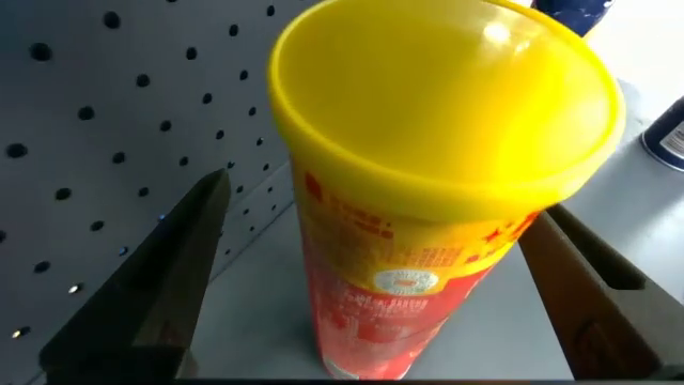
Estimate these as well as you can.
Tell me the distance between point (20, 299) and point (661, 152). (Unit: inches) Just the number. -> 19.5
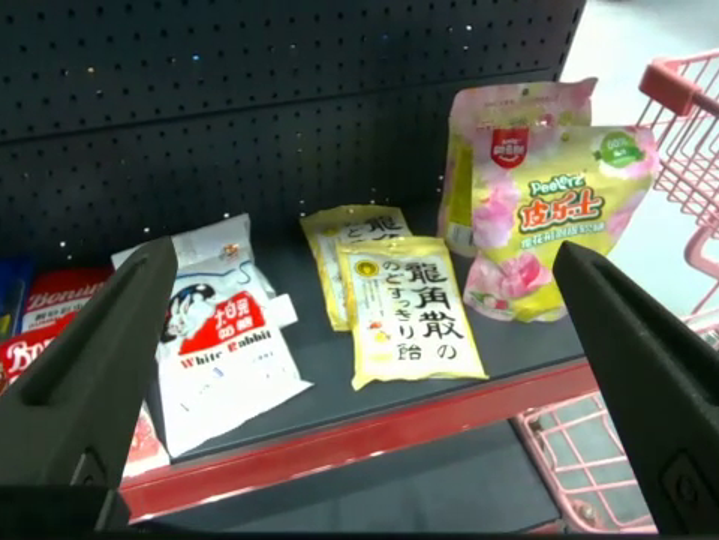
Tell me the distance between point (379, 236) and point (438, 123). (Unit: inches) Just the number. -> 6.3
